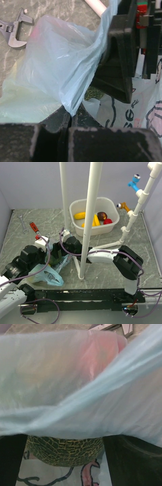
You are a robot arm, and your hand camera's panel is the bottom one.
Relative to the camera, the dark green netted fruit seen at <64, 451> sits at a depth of 0.135 m.
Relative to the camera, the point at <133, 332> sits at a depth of 0.274 m.
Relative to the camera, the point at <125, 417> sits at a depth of 0.095 m.
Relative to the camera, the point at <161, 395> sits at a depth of 0.095 m.
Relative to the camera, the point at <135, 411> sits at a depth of 0.095 m.
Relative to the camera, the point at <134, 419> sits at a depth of 0.096 m.
